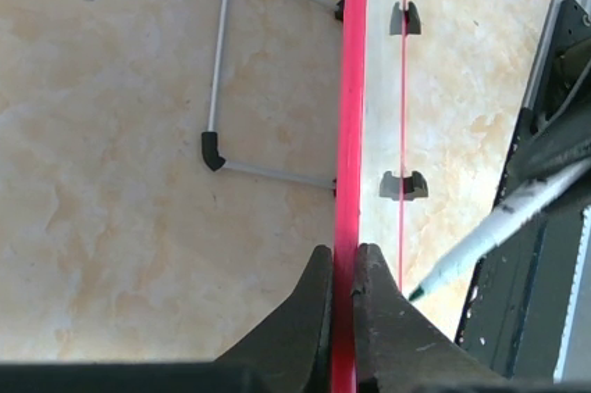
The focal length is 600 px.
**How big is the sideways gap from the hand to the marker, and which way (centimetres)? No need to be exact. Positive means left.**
-6

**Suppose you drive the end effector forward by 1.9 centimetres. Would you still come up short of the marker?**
Yes.

